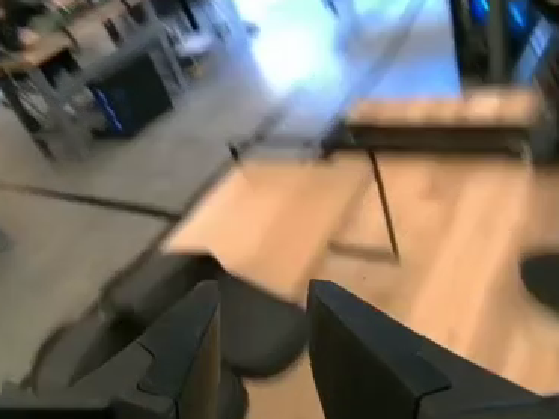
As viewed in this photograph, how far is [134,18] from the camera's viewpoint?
3732 millimetres

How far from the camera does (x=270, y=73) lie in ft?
12.07

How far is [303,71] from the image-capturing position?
3.49 m

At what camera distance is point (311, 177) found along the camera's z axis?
0.59 m

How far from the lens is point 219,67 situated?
4.17 m

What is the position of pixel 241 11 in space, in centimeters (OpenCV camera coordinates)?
(-41.1, -209.4, 517.3)

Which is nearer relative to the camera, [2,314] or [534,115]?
[534,115]

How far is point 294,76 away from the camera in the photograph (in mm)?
3468

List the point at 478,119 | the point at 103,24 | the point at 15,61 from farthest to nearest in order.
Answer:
the point at 103,24
the point at 15,61
the point at 478,119

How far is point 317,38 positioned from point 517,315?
367.6 centimetres

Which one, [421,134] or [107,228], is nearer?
[421,134]

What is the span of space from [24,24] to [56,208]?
141.1cm

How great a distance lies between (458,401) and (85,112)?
3.94m

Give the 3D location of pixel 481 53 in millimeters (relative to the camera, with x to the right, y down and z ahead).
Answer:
(988, -772, 2552)

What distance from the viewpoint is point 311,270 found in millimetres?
470

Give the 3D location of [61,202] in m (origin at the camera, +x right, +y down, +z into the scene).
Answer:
(-1.457, -0.046, 3.106)

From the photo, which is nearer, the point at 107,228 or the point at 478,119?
the point at 478,119

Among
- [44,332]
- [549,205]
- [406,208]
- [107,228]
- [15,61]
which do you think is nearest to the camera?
[549,205]

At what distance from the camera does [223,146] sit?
9.780 ft

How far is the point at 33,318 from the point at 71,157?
1807 mm

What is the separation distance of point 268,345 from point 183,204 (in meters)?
2.30

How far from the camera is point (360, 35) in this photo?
3649mm

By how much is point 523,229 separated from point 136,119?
326.6cm
